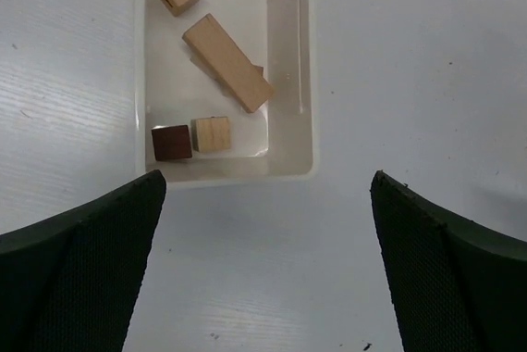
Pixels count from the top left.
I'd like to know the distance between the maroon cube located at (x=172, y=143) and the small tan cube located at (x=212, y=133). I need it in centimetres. 3.7 cm or so.
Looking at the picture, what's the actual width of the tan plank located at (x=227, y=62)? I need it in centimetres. I'd put it at 3.1 cm.
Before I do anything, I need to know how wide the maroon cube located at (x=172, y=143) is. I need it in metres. Something like 0.034 m.
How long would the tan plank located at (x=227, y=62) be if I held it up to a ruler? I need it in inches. About 3.5 in.
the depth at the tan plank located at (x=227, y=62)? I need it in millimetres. About 312 mm from the camera.
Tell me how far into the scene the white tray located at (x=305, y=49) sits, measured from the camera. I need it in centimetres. About 30.4 cm.
